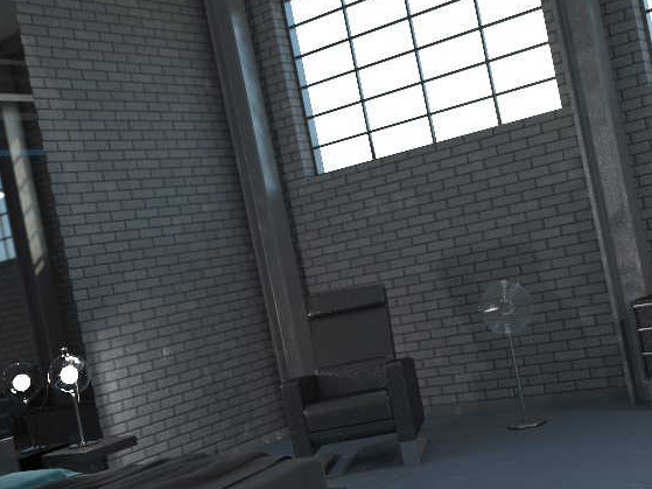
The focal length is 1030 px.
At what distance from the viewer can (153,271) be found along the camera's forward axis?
24.5 ft

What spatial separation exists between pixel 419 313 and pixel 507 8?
2.31 m

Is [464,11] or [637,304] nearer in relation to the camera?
[637,304]

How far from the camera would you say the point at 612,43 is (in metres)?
6.85

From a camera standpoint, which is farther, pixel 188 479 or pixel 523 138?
pixel 523 138

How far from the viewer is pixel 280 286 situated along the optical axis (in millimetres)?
8297

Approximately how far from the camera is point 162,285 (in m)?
7.51

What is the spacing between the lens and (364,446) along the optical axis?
7.12 m

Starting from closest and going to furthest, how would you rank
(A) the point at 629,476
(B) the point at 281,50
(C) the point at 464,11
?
(A) the point at 629,476, (C) the point at 464,11, (B) the point at 281,50

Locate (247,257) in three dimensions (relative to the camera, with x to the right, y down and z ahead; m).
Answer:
(-0.63, 0.11, 8.35)

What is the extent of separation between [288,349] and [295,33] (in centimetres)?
257

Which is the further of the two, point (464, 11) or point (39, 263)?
point (464, 11)

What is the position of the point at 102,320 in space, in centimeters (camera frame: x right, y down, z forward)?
(-152, 51, 697)

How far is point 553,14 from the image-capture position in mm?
6747

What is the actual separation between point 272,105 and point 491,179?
80.0 inches

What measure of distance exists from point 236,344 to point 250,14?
8.83 ft

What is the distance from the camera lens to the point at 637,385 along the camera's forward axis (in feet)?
22.1

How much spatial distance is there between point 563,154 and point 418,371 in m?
2.00

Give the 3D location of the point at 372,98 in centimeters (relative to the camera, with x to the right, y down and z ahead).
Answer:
(36, -114, 812)

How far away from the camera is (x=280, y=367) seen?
8270mm

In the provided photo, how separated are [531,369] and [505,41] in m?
2.35

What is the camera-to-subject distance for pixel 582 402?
7150 mm

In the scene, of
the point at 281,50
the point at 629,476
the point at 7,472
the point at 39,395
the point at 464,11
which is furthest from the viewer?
the point at 281,50
